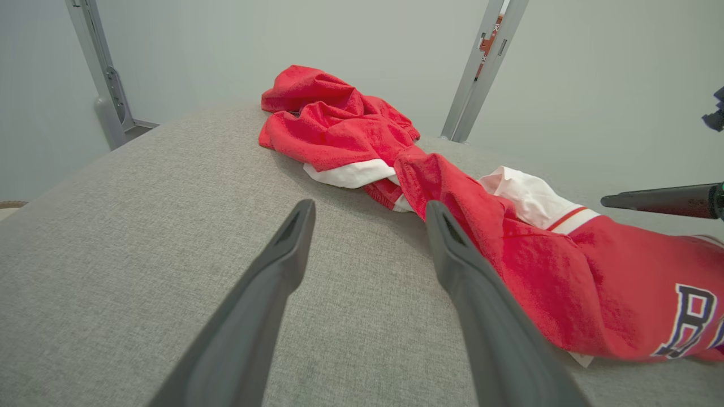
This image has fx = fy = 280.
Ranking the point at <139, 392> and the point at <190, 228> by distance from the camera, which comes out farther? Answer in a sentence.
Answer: It's the point at <190, 228>.
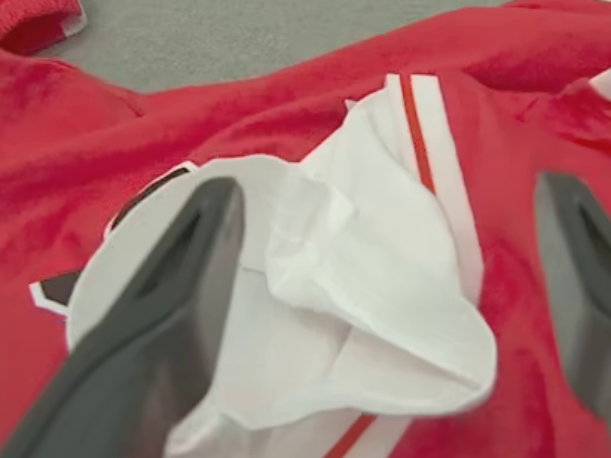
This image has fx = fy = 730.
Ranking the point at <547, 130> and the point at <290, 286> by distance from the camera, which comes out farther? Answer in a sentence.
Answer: It's the point at <547, 130>.
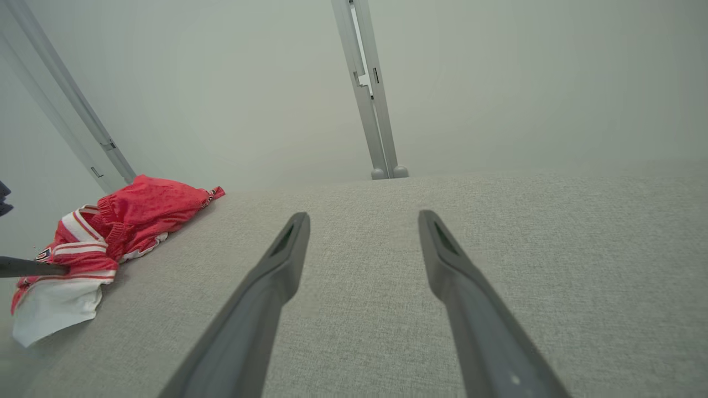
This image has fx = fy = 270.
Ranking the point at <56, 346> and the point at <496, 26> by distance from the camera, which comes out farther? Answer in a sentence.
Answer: It's the point at <496, 26>.
